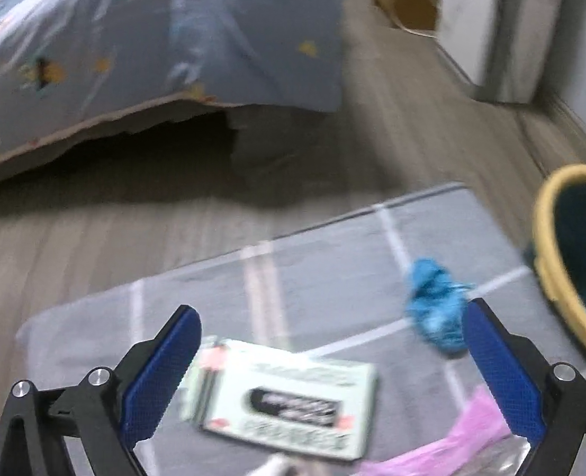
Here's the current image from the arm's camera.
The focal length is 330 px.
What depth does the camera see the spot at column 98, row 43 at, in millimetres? 453 millimetres.
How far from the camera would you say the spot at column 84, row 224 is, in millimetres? 679 millimetres.
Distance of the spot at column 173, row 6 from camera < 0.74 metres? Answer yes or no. Yes.
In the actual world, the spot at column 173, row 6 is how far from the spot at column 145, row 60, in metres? 0.112 metres.
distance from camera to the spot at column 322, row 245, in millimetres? 295 millimetres.
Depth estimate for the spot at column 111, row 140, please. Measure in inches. 34.1 inches.
